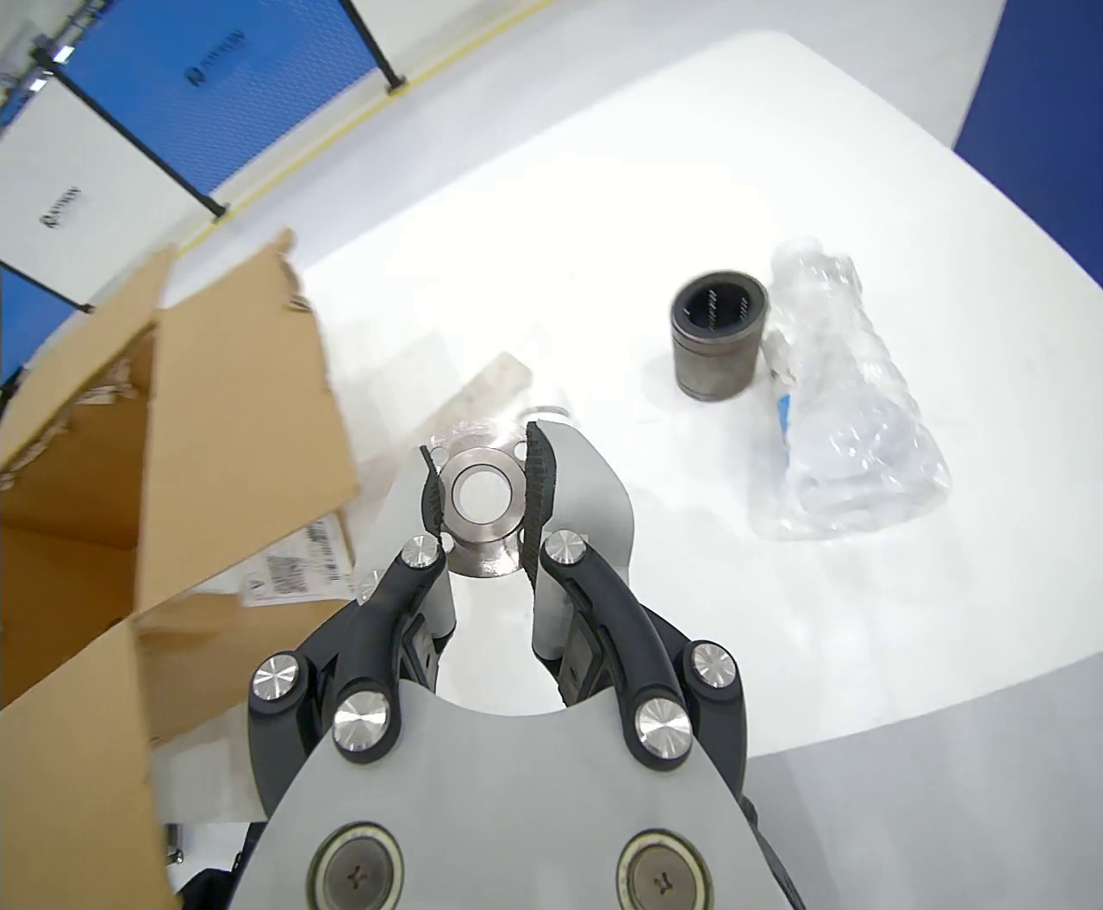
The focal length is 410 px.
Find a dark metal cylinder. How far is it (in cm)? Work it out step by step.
Position in the image: (707, 304)
Opposite edges: (719, 272), (719, 400)
Size in pixels = 400 - 272 = 128 px
Physical size ~ 7.8 cm
Depth = focal length * physical size / size in pixels = 410 * 7.8 / 128 = 25.0 cm
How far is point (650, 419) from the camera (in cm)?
29.3
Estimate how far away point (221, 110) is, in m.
2.16
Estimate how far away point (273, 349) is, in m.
0.23
